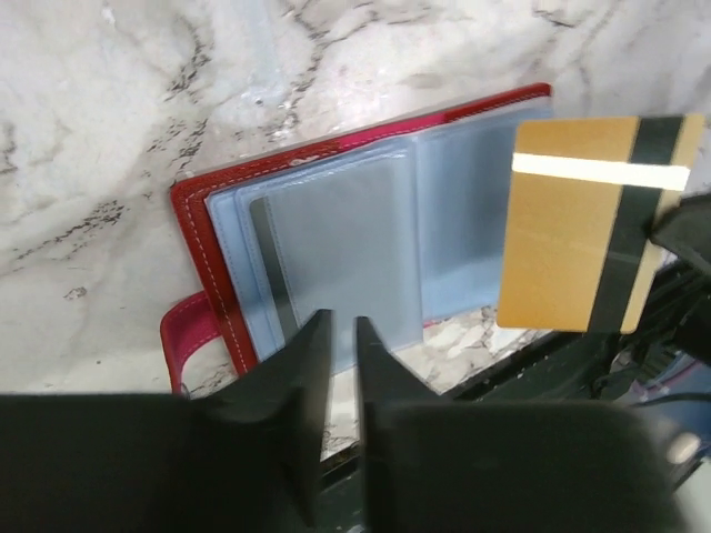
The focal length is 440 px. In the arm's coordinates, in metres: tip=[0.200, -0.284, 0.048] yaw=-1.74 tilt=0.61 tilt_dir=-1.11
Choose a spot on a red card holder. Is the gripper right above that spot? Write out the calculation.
Red card holder: at (208, 315)
Where the gripper would land: (311, 294)
Offset right in the picture ≈ -0.037 m
Offset up in the picture ≈ 0.000 m
Picture right, in the arm's axes = (cos(yaw), sin(yaw)) = (cos(-1.74), sin(-1.74)) = (-0.168, -0.986)
Picture up, in the arm's axes = (-sin(yaw), cos(yaw)) = (0.986, -0.168)
Move = offset right · picture right + offset up · picture up = -0.037 · (-0.168, -0.986) + 0.000 · (0.986, -0.168) = (0.006, 0.036) m
New position = tip + move = (0.200, -0.284) + (0.006, 0.036) = (0.206, -0.248) m
Length of the move = √(0.006² + 0.036²) = 0.036 m
Lined up (within 0.02 m)? 0.036 ≥ 0.02, so no
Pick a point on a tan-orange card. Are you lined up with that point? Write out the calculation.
Tan-orange card: at (593, 180)
Where the gripper would land: (311, 294)
Offset right in the picture ≈ 0.086 m
Offset up in the picture ≈ 0.045 m
Picture right, in the arm's axes = (cos(yaw), sin(yaw)) = (cos(-1.74), sin(-1.74)) = (-0.168, -0.986)
Picture up, in the arm's axes = (-sin(yaw), cos(yaw)) = (0.986, -0.168)
Move = offset right · picture right + offset up · picture up = 0.086 · (-0.168, -0.986) + 0.045 · (0.986, -0.168) = (0.030, -0.092) m
New position = tip + move = (0.200, -0.284) + (0.030, -0.092) = (0.230, -0.376) m
Length of the move = √(0.030² + (-0.092)²) = 0.097 m
Lined up (within 0.02 m)? 0.097 ≥ 0.02, so no
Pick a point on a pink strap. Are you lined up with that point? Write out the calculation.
Pink strap: at (189, 327)
Where the gripper would land: (311, 294)
Offset right in the picture ≈ -0.044 m
Offset up in the picture ≈ -0.002 m
Picture right, in the arm's axes = (cos(yaw), sin(yaw)) = (cos(-1.74), sin(-1.74)) = (-0.168, -0.986)
Picture up, in the arm's axes = (-sin(yaw), cos(yaw)) = (0.986, -0.168)
Move = offset right · picture right + offset up · picture up = -0.044 · (-0.168, -0.986) + (-0.002) · (0.986, -0.168) = (0.005, 0.044) m
New position = tip + move = (0.200, -0.284) + (0.005, 0.044) = (0.205, -0.240) m
Length of the move = √(0.005² + 0.044²) = 0.044 m
Lined up (within 0.02 m)? 0.044 ≥ 0.02, so no
